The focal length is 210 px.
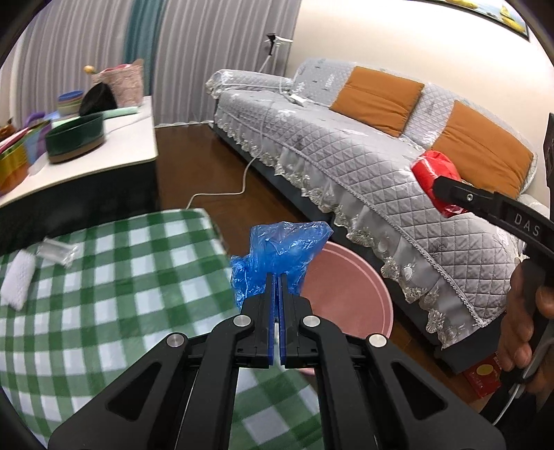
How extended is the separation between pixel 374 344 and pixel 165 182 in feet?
3.660

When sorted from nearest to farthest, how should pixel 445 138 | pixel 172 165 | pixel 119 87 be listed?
pixel 119 87
pixel 445 138
pixel 172 165

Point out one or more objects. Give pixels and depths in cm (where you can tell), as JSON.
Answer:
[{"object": "green checked table", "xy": [104, 294], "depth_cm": 18.7}, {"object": "pink trash bin", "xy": [350, 294], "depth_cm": 39.8}, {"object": "red wrapper", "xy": [434, 169], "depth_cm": 14.2}, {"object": "white cable", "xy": [225, 194]}, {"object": "crumpled blue plastic bag", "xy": [280, 252], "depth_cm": 12.1}]

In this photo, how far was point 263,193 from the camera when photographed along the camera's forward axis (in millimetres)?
1023

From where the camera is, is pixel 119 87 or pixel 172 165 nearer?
pixel 119 87

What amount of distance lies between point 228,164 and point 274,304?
4.069 ft

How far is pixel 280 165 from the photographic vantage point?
863 mm

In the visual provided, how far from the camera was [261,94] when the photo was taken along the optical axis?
49.27 inches

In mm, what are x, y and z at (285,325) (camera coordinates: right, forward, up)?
(3, 78, -39)

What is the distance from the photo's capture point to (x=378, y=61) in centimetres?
101.5

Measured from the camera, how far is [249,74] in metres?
1.384

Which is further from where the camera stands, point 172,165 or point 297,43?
point 297,43

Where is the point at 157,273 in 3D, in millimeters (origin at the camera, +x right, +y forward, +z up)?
(-152, 234, -61)

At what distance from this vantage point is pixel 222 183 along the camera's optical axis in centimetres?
103.4

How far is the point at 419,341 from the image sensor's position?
0.503 m

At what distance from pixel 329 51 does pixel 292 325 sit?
80.44 inches

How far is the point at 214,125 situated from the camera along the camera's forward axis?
155.7 cm

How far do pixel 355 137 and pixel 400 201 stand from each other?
0.252 m
